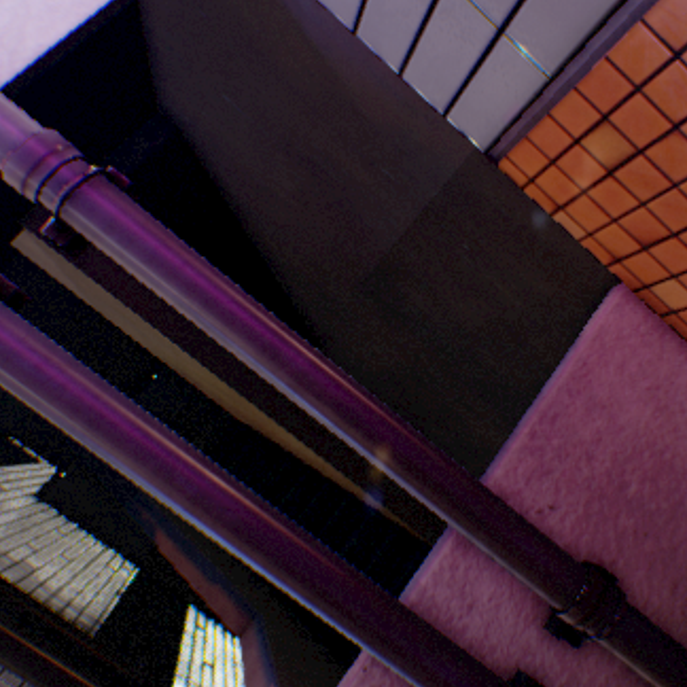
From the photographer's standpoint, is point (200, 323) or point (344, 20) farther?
point (344, 20)

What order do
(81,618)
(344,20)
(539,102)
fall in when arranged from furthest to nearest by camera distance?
(81,618), (344,20), (539,102)

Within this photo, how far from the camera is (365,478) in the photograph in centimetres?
563

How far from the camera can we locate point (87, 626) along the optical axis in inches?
242

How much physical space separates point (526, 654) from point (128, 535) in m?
7.32

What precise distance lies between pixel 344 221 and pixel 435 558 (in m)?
2.94

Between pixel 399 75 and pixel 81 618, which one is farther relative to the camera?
pixel 81 618

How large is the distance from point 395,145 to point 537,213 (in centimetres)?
92

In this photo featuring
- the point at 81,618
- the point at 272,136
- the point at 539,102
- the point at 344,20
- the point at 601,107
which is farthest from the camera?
the point at 81,618

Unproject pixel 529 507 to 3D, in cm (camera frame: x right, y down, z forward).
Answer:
(87, 76, 302)

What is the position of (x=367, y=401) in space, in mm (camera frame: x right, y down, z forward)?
(111, 217, 2544)

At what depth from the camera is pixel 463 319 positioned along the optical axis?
5131 millimetres

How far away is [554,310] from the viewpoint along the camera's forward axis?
400cm

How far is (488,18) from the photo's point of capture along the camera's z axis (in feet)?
8.23

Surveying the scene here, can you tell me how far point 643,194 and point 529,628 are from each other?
1969 millimetres

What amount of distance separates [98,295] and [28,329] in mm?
4458

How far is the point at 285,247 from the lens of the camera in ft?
22.1

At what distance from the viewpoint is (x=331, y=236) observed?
5621 mm

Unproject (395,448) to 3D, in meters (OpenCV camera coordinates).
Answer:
(0.21, 0.39, 2.52)

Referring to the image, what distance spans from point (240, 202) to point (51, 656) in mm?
3929

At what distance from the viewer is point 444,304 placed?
515 cm

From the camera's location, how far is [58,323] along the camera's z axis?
12.0 metres

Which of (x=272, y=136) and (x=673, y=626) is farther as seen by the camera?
(x=272, y=136)
